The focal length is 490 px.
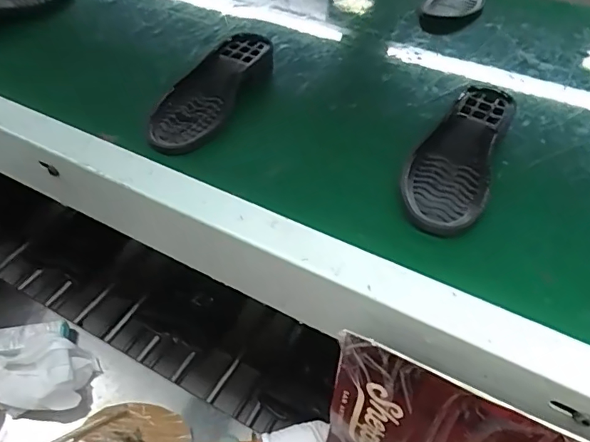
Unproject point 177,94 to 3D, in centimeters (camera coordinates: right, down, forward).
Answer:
(-13.3, -14.4, 55.5)

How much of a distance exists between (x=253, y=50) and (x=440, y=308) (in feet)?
1.241

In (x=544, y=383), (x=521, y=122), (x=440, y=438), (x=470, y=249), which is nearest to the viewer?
(x=544, y=383)

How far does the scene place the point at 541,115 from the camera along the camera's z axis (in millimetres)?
541

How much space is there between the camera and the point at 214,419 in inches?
25.33

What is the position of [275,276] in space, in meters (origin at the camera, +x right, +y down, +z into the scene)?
(-0.016, 0.046, 0.397)

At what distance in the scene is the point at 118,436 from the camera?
61.2cm

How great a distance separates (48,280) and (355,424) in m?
0.744

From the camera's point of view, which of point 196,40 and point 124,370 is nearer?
point 196,40

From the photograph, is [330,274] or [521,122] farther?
[521,122]

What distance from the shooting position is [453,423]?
0.352 metres

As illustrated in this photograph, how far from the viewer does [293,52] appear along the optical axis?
633 mm

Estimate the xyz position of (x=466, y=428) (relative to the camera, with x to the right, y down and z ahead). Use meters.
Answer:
(0.122, 0.147, 0.347)

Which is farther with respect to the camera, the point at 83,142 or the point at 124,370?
the point at 124,370

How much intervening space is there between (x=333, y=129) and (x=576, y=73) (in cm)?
32.2

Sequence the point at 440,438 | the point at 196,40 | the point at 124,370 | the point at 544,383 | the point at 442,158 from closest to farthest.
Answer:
the point at 544,383 → the point at 440,438 → the point at 442,158 → the point at 196,40 → the point at 124,370

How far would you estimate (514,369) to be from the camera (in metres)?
0.335

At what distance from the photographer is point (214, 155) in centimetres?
50.2

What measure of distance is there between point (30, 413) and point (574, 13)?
923 mm

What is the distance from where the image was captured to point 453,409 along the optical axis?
0.344 meters

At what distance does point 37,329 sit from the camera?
0.689 metres

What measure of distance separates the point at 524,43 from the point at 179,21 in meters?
0.478

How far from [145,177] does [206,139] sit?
0.275ft
